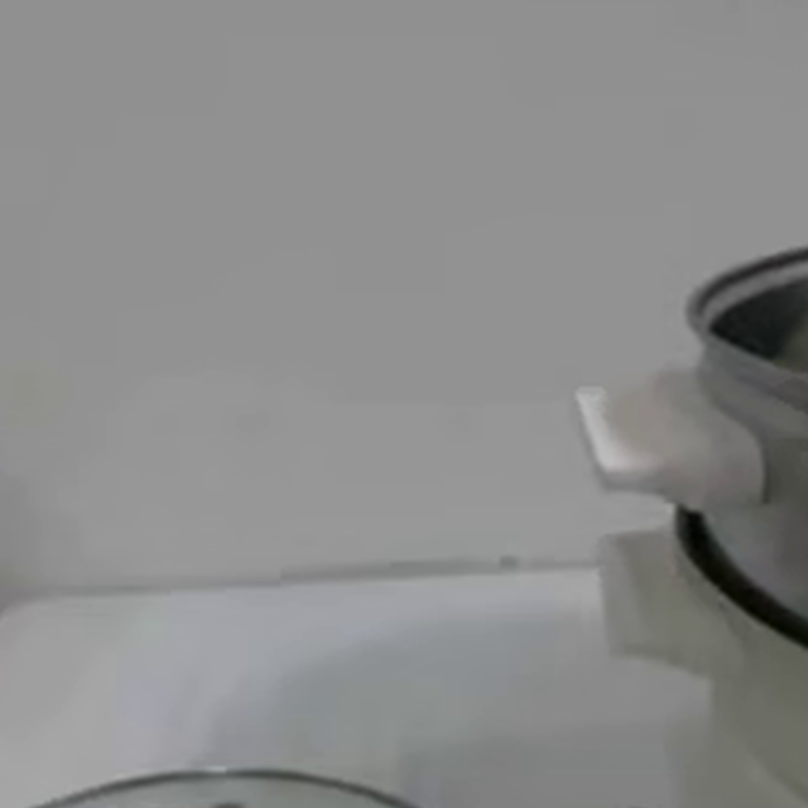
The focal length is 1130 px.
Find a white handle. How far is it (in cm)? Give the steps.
Location: (672, 450)
Opposite edges: (593, 464), (743, 430)
Span in pixels = sqrt((743 - 593)**2 + (464 - 430)**2) = 154 px
Real span ~ 4.2 cm
Distance from the camera = focal length * real span / span in pixels = 1130 * 4.2 / 154 = 30.8 cm
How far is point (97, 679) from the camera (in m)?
0.64
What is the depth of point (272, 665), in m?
0.63
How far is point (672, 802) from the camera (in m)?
0.48
